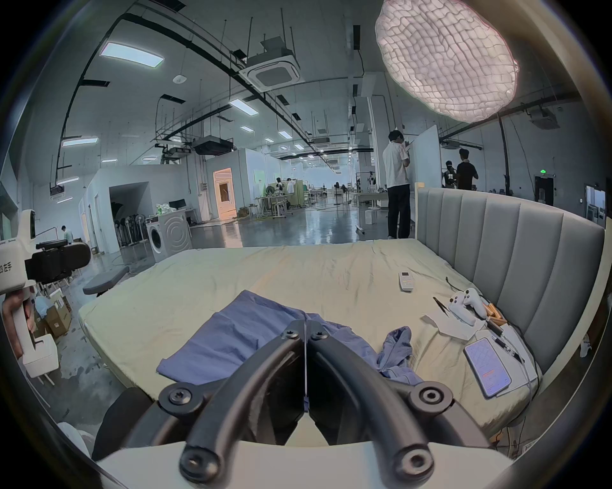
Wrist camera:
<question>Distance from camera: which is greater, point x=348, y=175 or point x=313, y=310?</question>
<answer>point x=348, y=175</answer>
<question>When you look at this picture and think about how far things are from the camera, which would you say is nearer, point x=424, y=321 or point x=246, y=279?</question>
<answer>point x=424, y=321</answer>
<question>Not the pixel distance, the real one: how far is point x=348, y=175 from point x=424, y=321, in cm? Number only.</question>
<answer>706.4</answer>
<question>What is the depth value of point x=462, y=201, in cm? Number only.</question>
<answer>55.8</answer>
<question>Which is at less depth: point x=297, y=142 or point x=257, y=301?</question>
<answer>point x=257, y=301</answer>
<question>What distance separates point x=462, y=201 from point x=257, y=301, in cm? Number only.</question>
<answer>92.1</answer>
